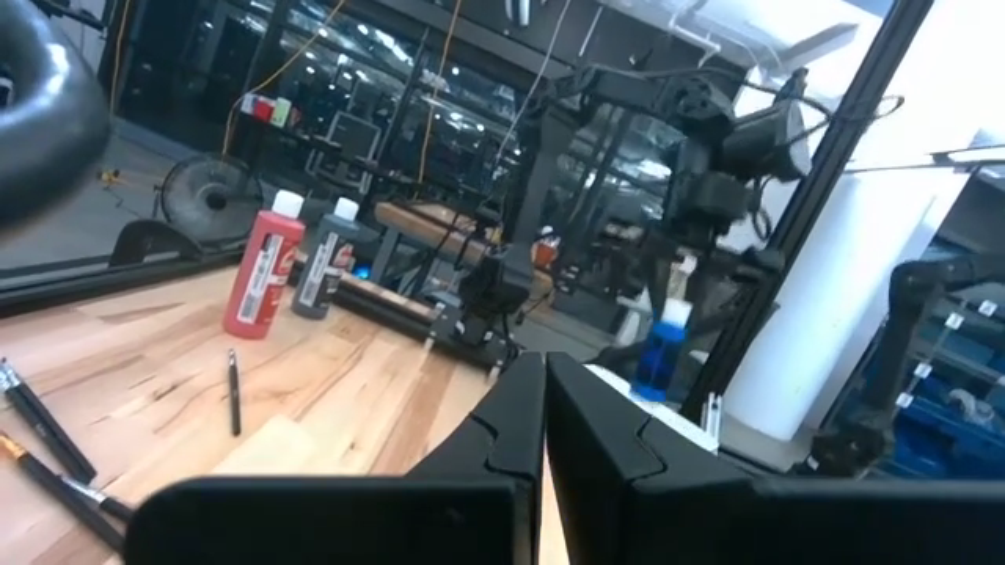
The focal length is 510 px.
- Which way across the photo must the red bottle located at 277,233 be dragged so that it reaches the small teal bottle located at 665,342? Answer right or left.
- right
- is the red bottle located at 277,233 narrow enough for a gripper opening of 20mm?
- no
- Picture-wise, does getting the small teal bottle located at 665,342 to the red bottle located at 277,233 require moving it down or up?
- up
